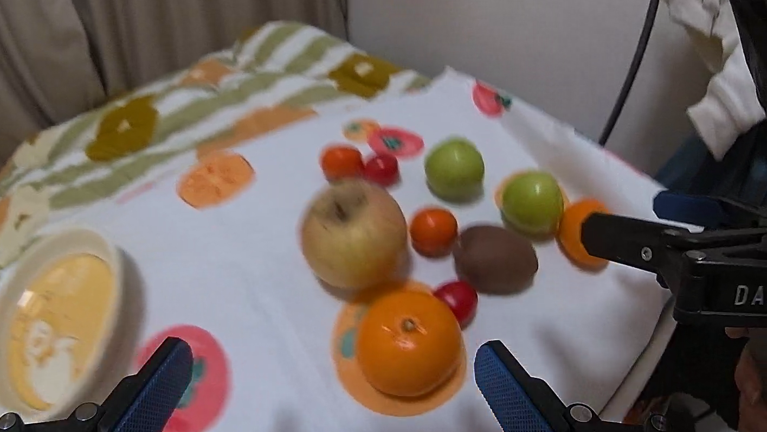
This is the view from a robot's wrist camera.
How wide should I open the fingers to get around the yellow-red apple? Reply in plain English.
A gripper closing on the yellow-red apple needs an opening of about 67 mm.
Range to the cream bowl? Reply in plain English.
Relative to the camera, the cream bowl sits at a depth of 226 mm.
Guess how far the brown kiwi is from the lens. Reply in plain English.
The depth of the brown kiwi is 205 mm.
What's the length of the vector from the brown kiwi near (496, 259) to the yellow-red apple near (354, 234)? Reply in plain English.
The distance separating the brown kiwi and the yellow-red apple is roughly 99 mm.
